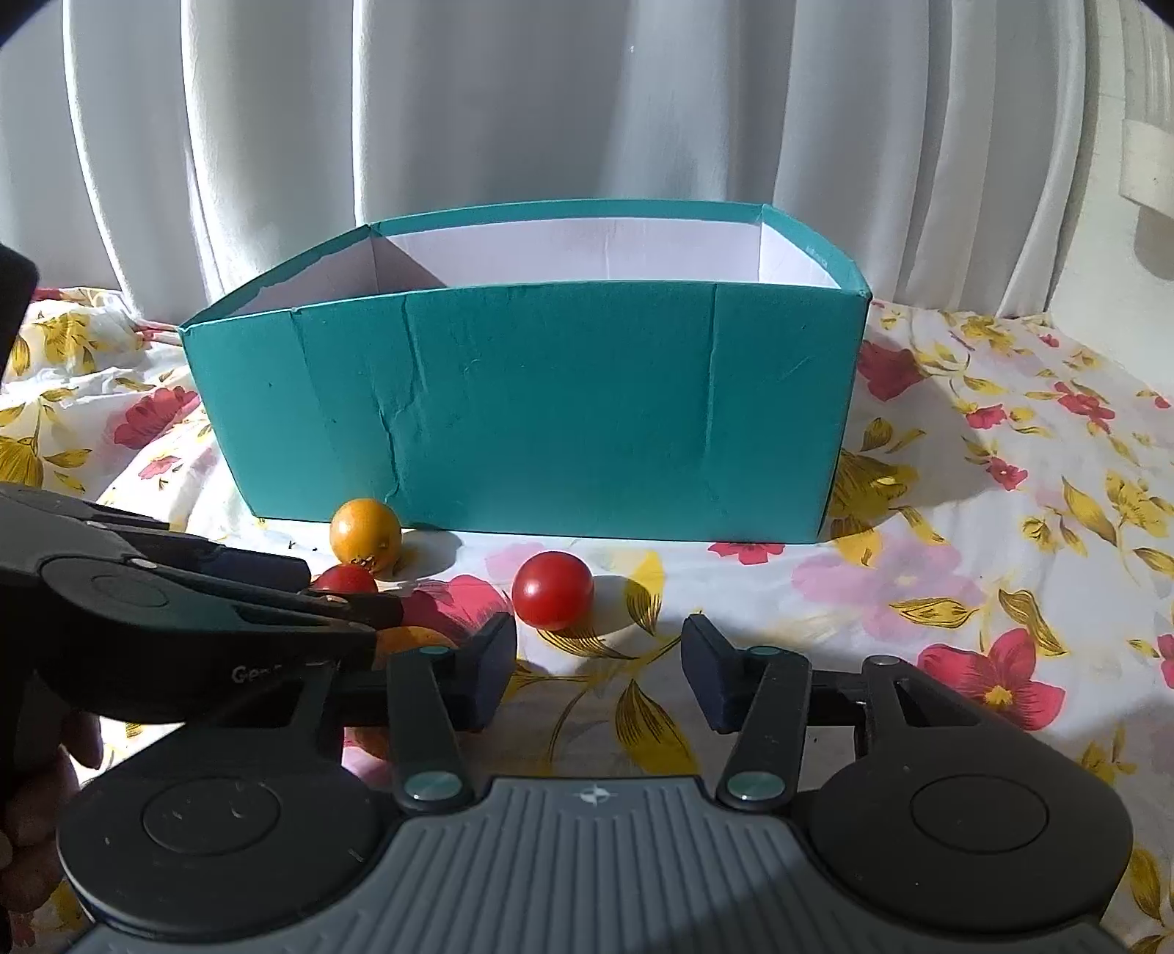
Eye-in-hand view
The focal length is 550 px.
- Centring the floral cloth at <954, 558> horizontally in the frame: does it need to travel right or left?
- Left.
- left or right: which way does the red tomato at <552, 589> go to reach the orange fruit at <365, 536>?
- Left.
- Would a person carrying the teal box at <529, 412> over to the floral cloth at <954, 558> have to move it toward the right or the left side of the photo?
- Right.
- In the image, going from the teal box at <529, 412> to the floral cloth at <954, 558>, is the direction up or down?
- Down.
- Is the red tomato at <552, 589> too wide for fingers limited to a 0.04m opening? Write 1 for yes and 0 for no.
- 0
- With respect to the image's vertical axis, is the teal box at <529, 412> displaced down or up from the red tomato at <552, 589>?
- Up.
